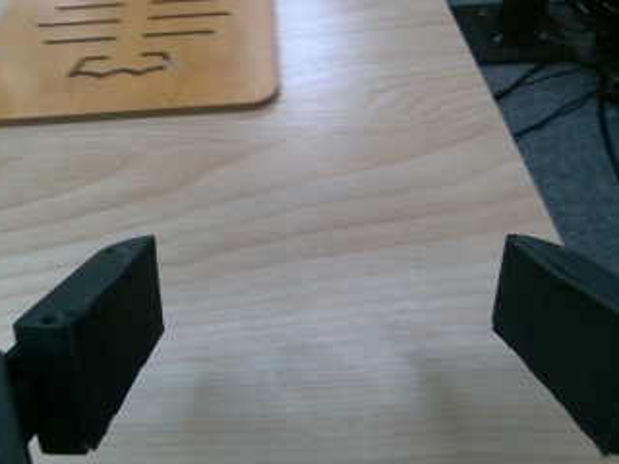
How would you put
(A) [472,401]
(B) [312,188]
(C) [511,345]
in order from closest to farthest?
(C) [511,345] < (A) [472,401] < (B) [312,188]

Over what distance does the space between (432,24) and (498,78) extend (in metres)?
1.19

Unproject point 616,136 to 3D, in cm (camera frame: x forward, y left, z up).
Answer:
(111.2, -79.2, 24.8)

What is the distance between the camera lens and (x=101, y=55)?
0.19 metres

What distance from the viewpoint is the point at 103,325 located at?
71 mm

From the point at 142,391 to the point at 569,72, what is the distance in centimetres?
148.2

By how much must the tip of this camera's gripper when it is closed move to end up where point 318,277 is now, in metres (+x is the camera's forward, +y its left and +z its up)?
(0.022, 0.002, -0.006)

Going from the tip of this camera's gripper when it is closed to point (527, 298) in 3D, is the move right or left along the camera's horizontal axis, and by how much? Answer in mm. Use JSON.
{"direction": "right", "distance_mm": 40}

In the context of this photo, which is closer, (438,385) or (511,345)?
(511,345)

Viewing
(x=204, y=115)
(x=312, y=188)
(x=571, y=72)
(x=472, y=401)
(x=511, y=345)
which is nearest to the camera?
(x=511, y=345)

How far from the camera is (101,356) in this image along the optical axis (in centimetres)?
7.0

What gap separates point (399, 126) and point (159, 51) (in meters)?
0.12

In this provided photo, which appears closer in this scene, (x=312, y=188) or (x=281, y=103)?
(x=312, y=188)

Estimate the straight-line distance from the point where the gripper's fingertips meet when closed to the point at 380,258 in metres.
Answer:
0.03

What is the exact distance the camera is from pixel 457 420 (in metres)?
0.11

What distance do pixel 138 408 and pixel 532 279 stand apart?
0.337 ft

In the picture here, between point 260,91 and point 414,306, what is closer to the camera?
point 414,306

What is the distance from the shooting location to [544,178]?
103.8cm

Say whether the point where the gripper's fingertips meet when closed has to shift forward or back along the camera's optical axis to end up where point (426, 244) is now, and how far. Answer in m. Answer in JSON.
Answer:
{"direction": "forward", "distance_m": 0.029}

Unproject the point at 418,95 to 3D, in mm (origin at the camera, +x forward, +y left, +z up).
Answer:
(182, -47, 59)

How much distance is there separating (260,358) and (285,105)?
10.7 cm

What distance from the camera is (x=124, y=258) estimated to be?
8.3cm

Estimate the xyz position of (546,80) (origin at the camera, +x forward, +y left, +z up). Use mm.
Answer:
(1234, -683, 439)

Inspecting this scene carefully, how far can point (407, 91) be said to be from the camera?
0.18 m

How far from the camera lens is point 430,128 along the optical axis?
0.563 feet

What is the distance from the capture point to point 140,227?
144 mm

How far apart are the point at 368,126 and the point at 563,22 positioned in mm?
1567
